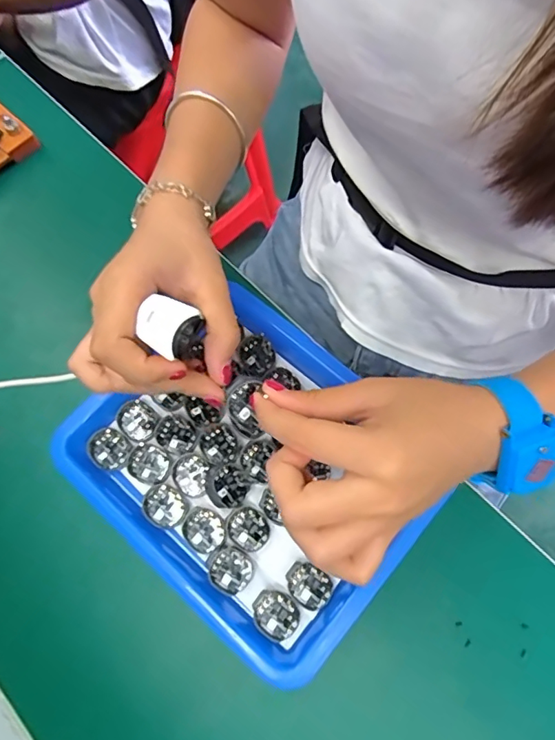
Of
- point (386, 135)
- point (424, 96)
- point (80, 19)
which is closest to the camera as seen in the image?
point (424, 96)

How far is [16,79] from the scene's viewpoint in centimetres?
49.9

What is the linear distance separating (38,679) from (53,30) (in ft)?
2.22

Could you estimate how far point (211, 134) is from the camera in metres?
0.33

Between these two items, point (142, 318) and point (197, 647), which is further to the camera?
point (197, 647)

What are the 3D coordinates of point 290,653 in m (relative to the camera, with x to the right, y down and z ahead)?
(0.008, 0.170, 0.304)

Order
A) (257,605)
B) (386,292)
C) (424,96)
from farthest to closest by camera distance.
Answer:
(386,292), (257,605), (424,96)

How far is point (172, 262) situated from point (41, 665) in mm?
270

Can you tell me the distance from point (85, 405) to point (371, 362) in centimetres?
22.7

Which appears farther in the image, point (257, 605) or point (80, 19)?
point (80, 19)

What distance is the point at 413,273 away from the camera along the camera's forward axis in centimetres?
36.8

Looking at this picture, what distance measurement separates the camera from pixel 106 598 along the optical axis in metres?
0.34

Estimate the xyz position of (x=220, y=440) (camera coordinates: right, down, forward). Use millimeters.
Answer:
(-38, 48, 342)

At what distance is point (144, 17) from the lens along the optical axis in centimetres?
65.9

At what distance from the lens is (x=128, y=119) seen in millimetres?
722

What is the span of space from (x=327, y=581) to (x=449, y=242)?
222mm

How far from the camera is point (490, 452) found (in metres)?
0.25

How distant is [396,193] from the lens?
0.31 metres

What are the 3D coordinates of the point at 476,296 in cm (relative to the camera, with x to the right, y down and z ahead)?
(14.2, -5.2, 36.1)

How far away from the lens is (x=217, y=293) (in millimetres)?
267

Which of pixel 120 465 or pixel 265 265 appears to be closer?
pixel 120 465

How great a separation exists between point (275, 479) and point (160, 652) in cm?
19.0
